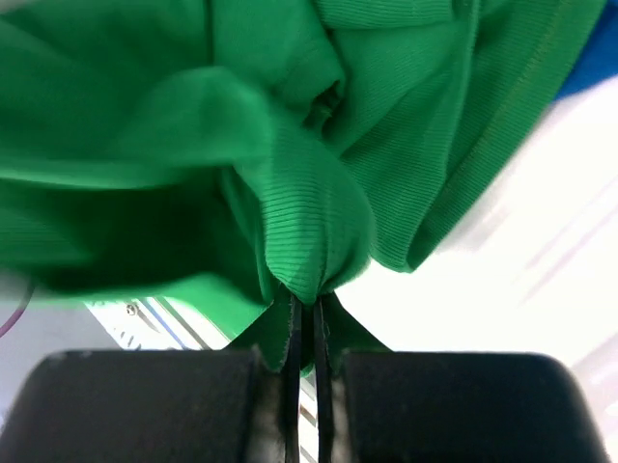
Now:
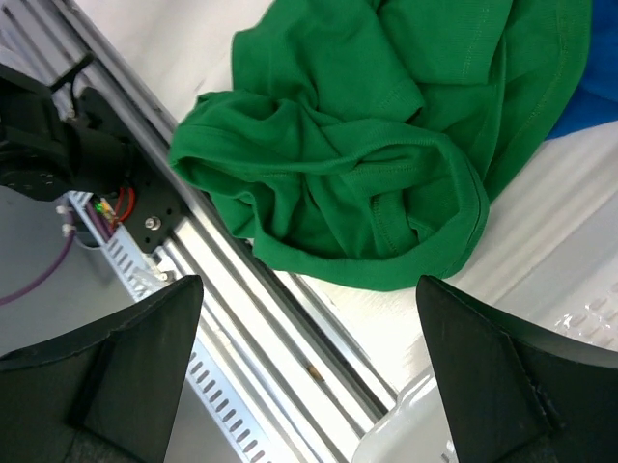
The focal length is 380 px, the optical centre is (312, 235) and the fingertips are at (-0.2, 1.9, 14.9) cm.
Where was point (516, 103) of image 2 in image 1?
[502, 46]
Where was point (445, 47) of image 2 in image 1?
out of view
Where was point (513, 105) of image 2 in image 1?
[497, 51]
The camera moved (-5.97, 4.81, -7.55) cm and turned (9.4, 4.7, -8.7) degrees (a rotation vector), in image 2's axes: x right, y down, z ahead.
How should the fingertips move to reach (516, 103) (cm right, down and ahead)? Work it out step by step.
Same point in image 1: (502, 46)
Lens distortion: small
With the camera's turn undone = (502, 46) rotated by (-9.4, -4.7, 8.7) degrees = (474, 149)
Shift in y = 149 - 103 = 46 px
Pixels from centre = 149 - 235 = -86 px
Depth = (focal length * move down - pixels from centre * move ahead) / shift = (380 * 4.81 - (-86) * (-7.55)) / 46 = (1827.8 - 649.3) / 46 = 1178.5 / 46 = 25.6 cm
Right of the camera: about 13.8 cm
Down from the camera: about -9.1 cm
From the fingertips = (right, down, depth) - fingertips = (13.8, -9.1, 25.6) - (-0.2, 1.9, 14.9) = (14.0, -11.0, 10.7) cm
Between the fingers? no
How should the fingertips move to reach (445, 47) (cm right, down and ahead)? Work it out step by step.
Same point in image 1: out of view, so can't triangulate
Estimated depth: about 25.3 cm
Right of the camera: about 9.0 cm
Down from the camera: about -12.7 cm
From the fingertips = (right, down, depth) - fingertips = (9.0, -12.7, 25.3) - (-0.2, 1.9, 14.9) = (9.2, -14.6, 10.4) cm
Between the fingers? no
